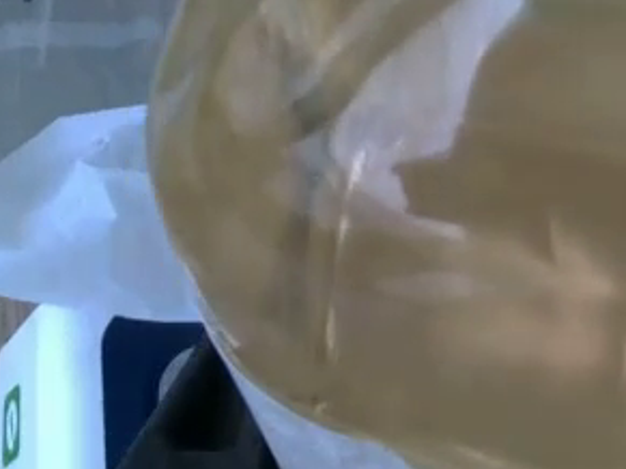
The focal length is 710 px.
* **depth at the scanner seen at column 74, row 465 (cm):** 15.8
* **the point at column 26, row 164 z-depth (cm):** 15.5
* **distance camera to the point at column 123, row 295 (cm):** 15.2
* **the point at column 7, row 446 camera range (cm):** 18.5
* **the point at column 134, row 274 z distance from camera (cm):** 15.3
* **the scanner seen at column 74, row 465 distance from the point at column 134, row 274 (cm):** 4.4
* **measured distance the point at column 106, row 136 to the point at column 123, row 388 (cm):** 5.7
